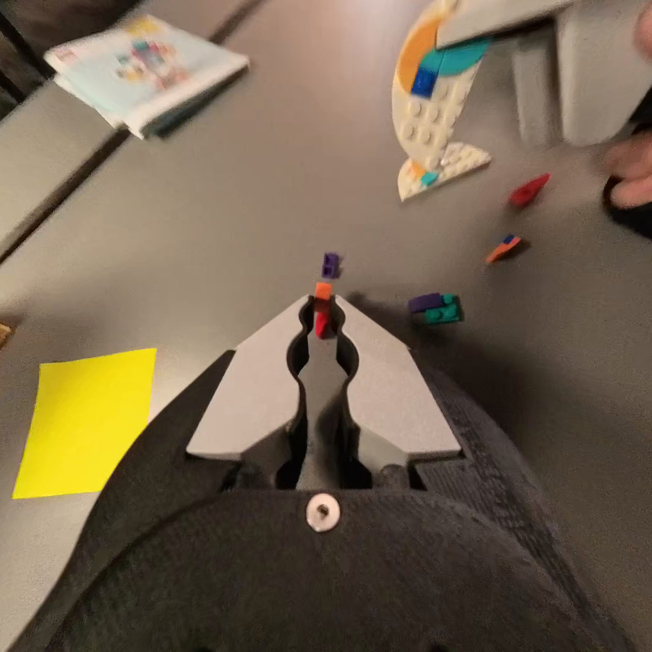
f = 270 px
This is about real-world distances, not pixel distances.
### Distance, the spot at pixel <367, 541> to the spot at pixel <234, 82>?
It comes to 352mm.

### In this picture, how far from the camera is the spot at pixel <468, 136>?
194mm from the camera.

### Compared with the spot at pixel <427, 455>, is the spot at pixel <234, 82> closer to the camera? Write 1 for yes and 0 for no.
0

